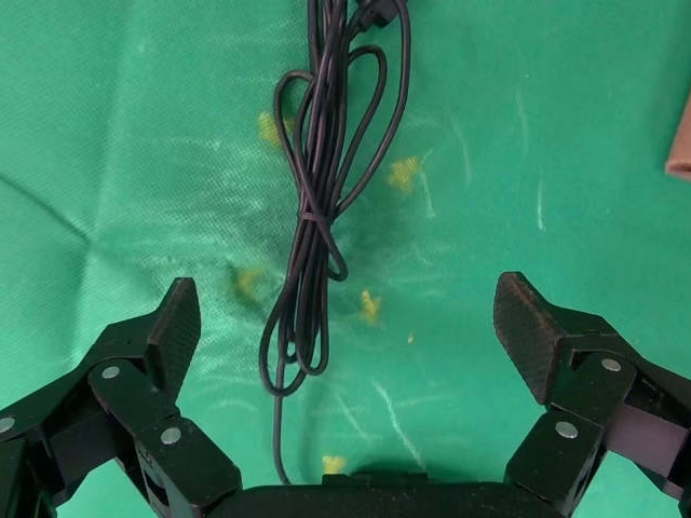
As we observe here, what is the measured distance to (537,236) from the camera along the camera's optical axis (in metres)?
0.223

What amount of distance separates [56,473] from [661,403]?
12.3 cm

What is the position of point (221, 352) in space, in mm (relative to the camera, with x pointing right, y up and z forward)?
(-51, -38, 189)

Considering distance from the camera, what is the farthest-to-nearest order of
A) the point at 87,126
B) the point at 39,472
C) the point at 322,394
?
the point at 322,394 > the point at 87,126 > the point at 39,472

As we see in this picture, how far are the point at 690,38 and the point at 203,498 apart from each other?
27.4cm

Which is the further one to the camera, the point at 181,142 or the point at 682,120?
the point at 682,120

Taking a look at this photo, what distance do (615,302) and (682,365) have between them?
0.067m

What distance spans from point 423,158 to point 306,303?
0.079m

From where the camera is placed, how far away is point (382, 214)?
198 mm

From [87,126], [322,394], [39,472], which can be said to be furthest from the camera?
[322,394]

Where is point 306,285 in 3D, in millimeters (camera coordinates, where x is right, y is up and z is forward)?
(-15, -10, 170)

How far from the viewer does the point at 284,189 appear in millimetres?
183

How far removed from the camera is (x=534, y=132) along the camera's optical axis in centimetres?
21.1

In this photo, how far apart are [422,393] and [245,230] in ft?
0.373

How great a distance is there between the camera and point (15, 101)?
5.88 inches

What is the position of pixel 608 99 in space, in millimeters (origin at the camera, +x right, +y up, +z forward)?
(118, 72, 219)

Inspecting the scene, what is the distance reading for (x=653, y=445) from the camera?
0.099 meters

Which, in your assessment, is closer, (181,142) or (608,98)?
(181,142)

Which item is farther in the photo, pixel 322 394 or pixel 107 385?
pixel 322 394

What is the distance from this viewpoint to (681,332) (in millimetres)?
265

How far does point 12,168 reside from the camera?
6.01 inches

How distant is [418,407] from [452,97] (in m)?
0.140

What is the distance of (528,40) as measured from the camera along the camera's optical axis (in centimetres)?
20.1
